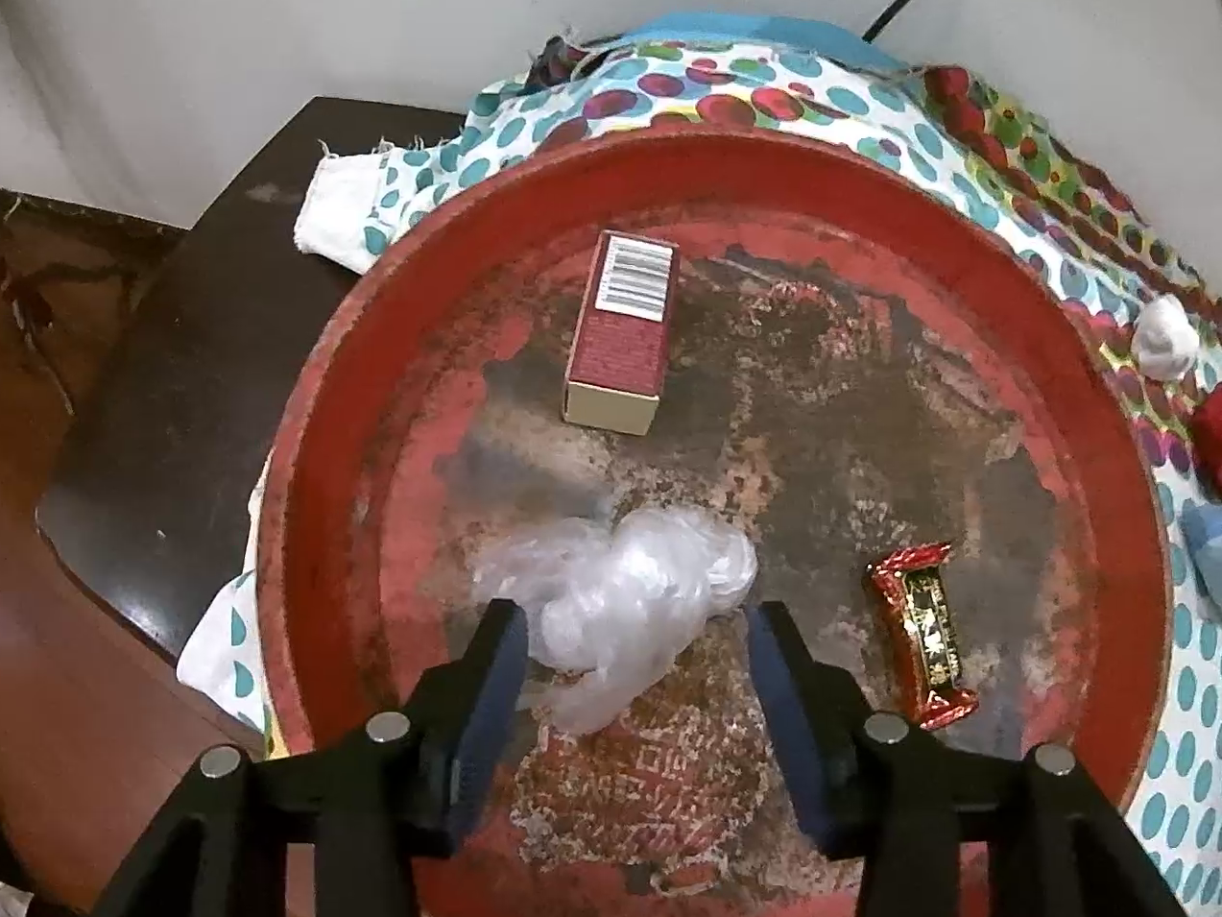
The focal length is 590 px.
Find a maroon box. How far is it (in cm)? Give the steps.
Position in the image: (623, 331)
Edges: (576, 324), (668, 342)
Span in the image = sqrt((668 - 576)^2 + (342 - 324)^2) = 94 px
Physical span: about 2.9 cm
Distance = focal length * physical span / span in the image = 590 * 2.9 / 94 = 18.2 cm
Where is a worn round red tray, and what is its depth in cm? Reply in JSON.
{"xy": [311, 408], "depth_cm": 14.8}
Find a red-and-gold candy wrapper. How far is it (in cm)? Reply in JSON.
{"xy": [921, 634], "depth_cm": 16.5}
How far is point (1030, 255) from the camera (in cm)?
26.0
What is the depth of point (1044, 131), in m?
0.293
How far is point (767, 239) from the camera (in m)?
0.241
